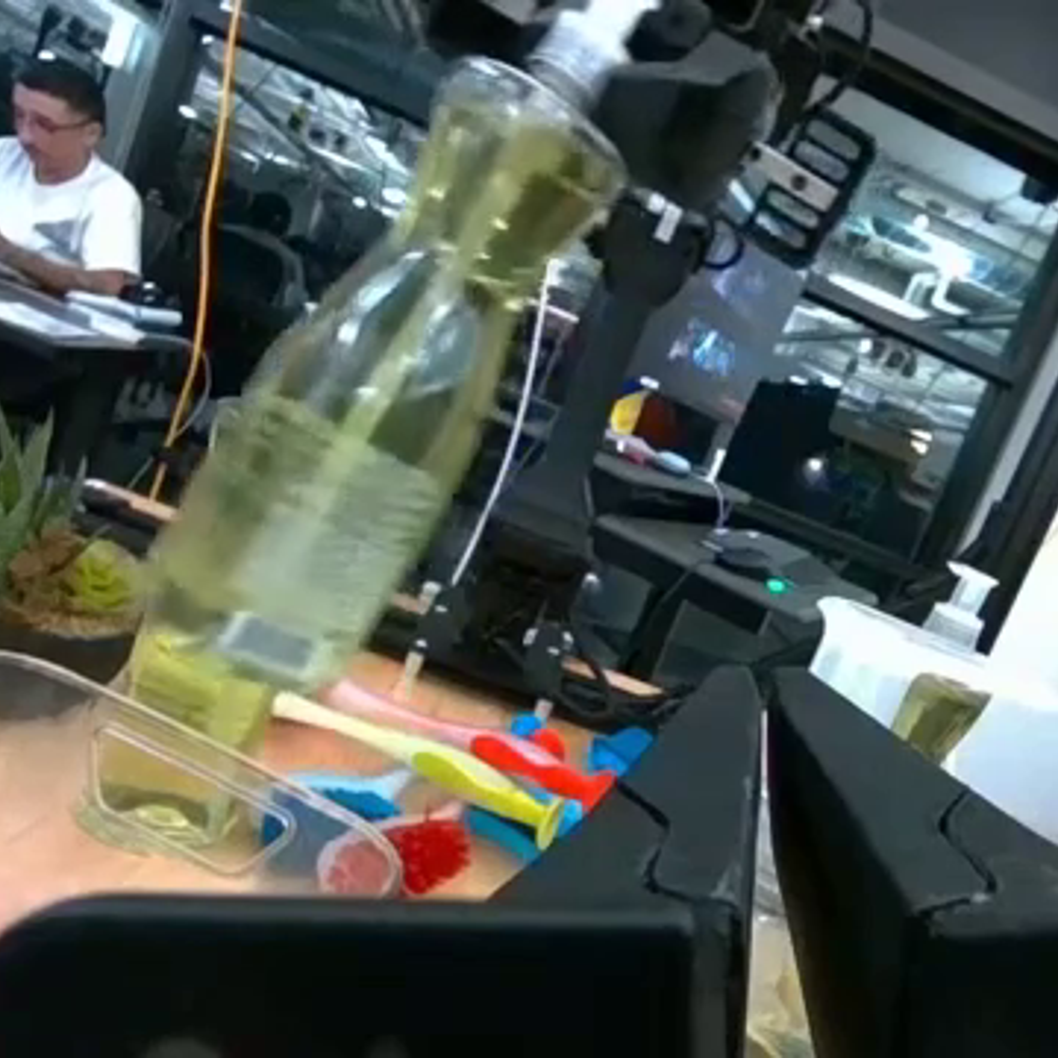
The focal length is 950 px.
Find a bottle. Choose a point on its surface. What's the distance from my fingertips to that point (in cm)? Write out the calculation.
Where the fingertips would meet: pixel (737, 708), depth ≈ 11.0 cm
Bottle: pixel (318, 498), depth ≈ 32.8 cm
Forward = object depth − fingertip depth = 32.8 − 11.0 = 21.8 cm
Right of the fingertips ≈ -12.4 cm
Down from the fingertips ≈ -3.4 cm
Total distance = √(forward² + right² + down²) = √(21.8² + (-12.4)² + (-3.4)²) = 25.3 cm
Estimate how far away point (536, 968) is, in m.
0.037
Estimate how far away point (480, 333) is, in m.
0.332
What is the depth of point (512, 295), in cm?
33.8
